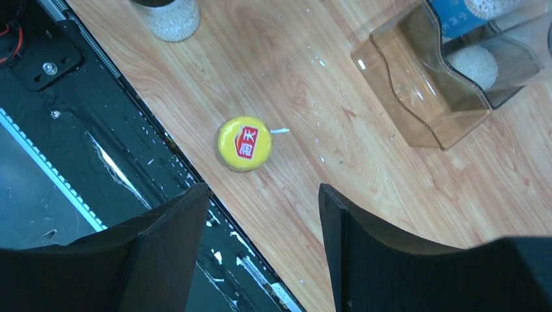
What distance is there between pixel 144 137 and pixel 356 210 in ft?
0.993

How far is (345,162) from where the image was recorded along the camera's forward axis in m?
0.373

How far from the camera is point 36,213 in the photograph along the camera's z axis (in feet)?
1.058

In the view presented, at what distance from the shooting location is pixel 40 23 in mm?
313

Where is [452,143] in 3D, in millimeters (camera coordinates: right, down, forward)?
(207, -12, 321)

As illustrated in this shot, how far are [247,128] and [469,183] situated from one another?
381 millimetres

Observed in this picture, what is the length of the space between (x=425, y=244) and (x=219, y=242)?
0.315m

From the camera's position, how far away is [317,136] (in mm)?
367

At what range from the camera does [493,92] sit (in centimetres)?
35.5

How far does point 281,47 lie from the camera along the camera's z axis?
357 mm

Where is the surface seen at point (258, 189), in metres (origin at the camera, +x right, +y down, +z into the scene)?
(-0.020, 0.045, 0.359)

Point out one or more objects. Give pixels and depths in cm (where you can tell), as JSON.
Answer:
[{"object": "yellow-capped brown sauce bottle", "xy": [245, 143], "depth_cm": 16.7}, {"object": "black-capped jar", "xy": [166, 16], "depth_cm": 28.4}, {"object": "clear rack", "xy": [416, 98]}]

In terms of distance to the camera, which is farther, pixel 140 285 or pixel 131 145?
pixel 131 145

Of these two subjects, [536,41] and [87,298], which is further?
[536,41]

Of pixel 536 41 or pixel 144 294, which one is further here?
pixel 536 41

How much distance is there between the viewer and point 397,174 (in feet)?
1.258

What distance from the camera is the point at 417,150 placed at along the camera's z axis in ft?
1.270

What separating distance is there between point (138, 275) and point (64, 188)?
0.327 m
